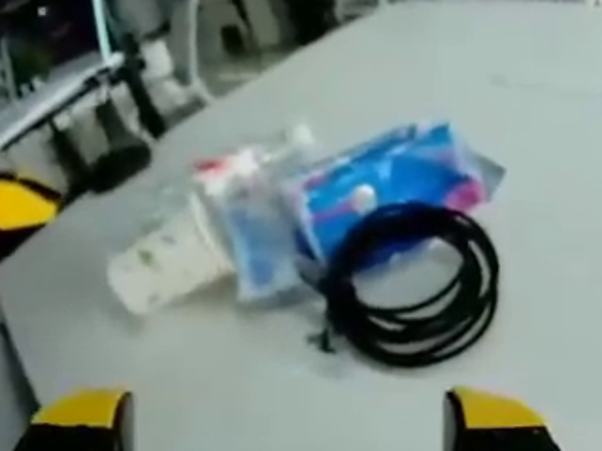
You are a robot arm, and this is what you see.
the paper cup seen at <178, 259> how wide
Reply in plain English.
Edge to edge, the paper cup seen at <178, 259> spans 51 mm.
Can you tell how far the paper cup seen at <178, 259> is from the camera? Reply in plain English.
The z-distance from the camera to the paper cup seen at <178, 259> is 261 mm.
